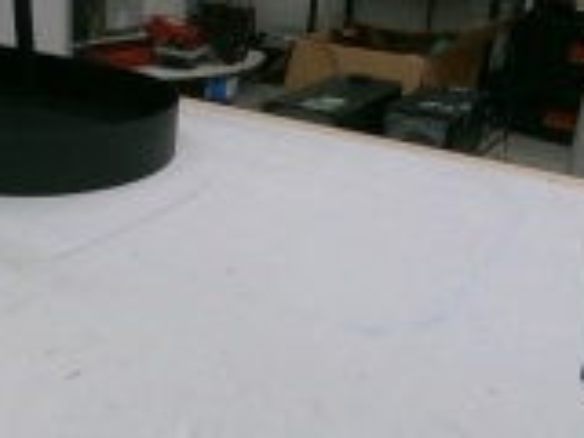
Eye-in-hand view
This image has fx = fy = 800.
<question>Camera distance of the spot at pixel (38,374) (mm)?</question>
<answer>approx. 225 mm</answer>
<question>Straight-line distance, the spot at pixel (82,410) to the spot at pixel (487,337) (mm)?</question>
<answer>approx. 136 mm</answer>
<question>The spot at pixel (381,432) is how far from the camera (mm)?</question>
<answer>approx. 223 mm</answer>
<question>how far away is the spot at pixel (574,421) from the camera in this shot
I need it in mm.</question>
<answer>approx. 238 mm</answer>
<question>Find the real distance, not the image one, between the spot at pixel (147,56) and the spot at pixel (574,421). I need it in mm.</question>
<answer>approx. 2935 mm</answer>
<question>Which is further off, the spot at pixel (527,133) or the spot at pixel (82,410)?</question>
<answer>the spot at pixel (527,133)</answer>
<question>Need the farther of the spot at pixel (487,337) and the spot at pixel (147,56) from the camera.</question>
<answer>the spot at pixel (147,56)</answer>
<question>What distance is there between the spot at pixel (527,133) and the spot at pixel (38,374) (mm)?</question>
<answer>approx. 2823 mm</answer>
